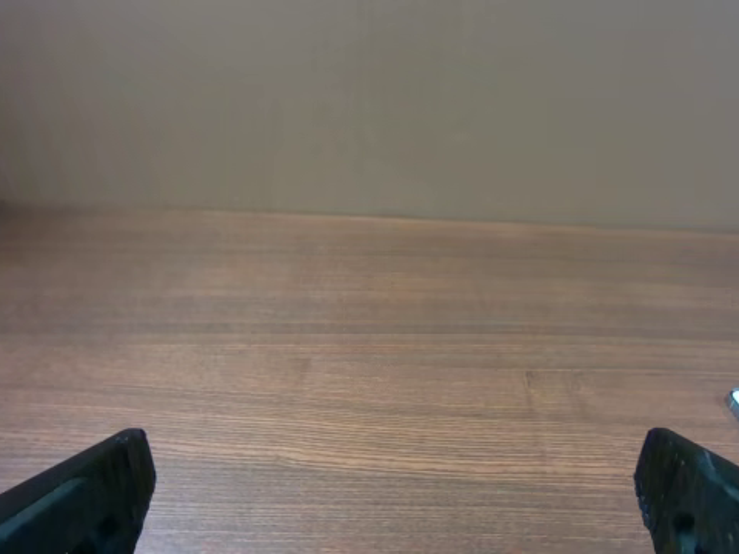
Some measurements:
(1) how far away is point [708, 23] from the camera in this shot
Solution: Point [708, 23] sits about 0.490 meters away.
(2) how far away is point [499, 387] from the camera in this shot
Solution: Point [499, 387] sits about 0.358 meters away.
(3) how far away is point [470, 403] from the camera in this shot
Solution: Point [470, 403] sits about 0.344 meters away.
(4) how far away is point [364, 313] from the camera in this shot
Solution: Point [364, 313] sits about 0.444 meters away.
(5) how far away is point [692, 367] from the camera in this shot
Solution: Point [692, 367] sits about 0.373 meters away.
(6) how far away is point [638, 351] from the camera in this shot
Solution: Point [638, 351] sits about 0.391 meters away.
